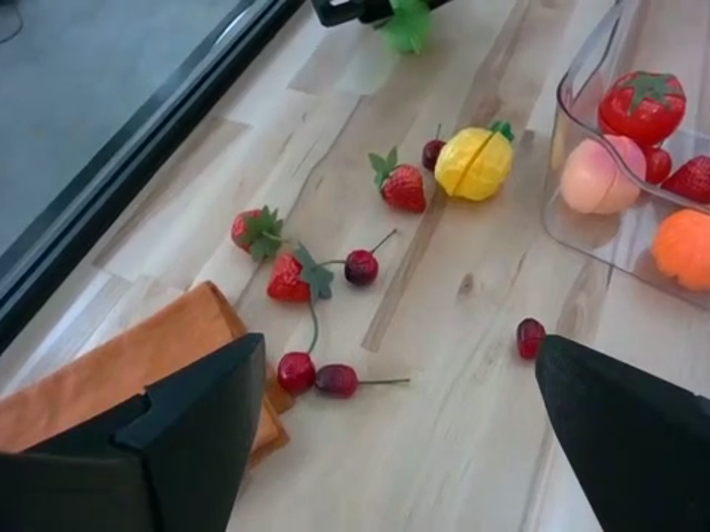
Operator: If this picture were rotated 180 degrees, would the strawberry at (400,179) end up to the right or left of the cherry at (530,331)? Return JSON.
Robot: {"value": "right"}
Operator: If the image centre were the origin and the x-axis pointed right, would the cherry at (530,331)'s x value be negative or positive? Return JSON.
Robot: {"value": "positive"}
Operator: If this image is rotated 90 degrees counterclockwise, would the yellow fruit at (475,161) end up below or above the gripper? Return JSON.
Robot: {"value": "above"}
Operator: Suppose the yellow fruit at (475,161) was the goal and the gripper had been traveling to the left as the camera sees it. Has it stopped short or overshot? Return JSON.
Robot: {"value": "overshot"}
